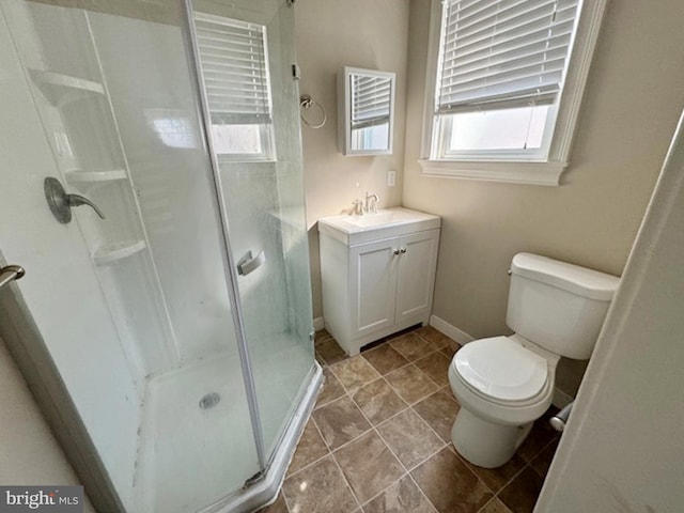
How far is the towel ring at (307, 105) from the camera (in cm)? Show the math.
Edge pixels: (311, 95), (311, 128)
Actual span ≈ 19.1 cm
Apparent span = 128 - 95 = 33 px
Focal length ≈ 280 px
Depth = focal length * actual span / apparent span = 280 * 19.1 / 33 = 162.1 cm
